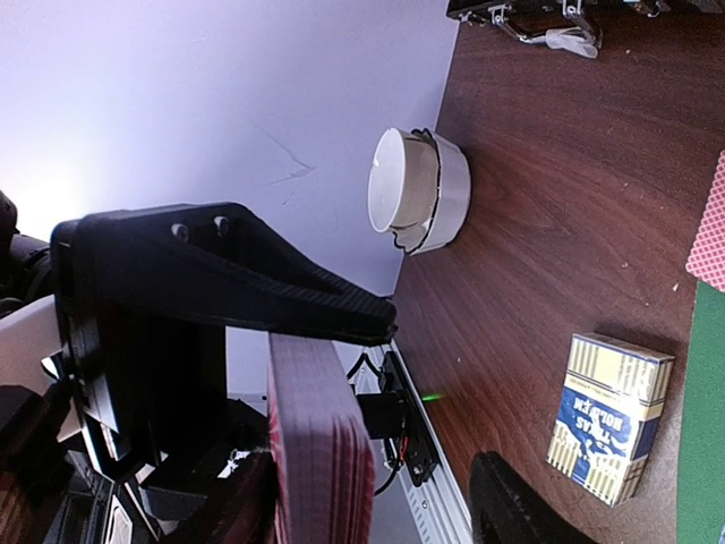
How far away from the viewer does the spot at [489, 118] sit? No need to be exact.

Around 35 cm

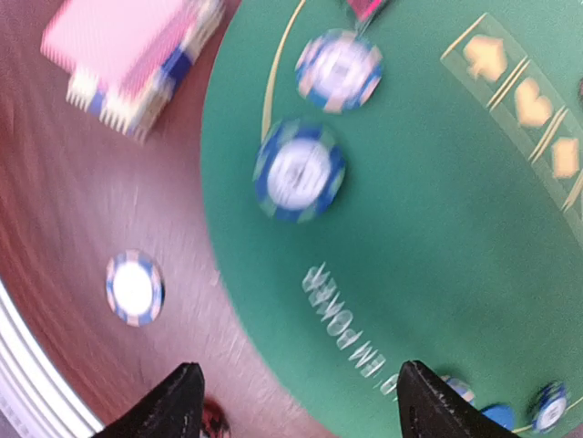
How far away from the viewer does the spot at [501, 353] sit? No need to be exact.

Around 16 cm

